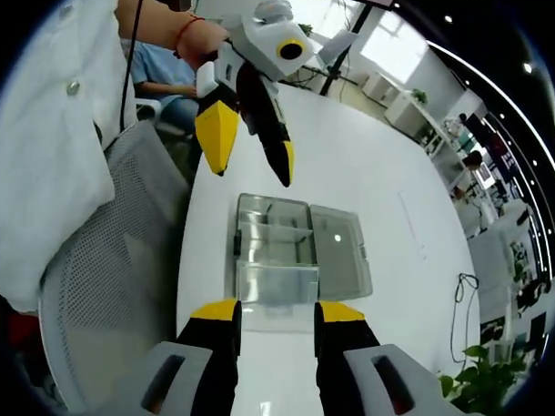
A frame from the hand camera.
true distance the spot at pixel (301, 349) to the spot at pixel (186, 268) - 8.2 inches.
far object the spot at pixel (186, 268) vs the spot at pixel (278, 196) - The spot at pixel (278, 196).
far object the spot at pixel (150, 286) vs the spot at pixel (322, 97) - The spot at pixel (322, 97).
